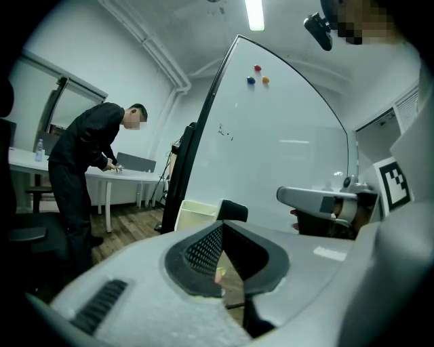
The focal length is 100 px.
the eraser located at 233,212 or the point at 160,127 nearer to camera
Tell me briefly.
The eraser located at 233,212 is nearer.
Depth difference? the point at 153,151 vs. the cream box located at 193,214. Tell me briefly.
Close to 168.0 centimetres.
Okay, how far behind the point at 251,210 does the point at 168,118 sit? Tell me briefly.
Something like 169.6 centimetres.
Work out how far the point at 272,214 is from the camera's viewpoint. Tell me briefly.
I'd estimate 29.1 centimetres.
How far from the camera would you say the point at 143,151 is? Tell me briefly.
Looks like 169.8 centimetres.
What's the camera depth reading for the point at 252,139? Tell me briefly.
About 26.4 centimetres from the camera.
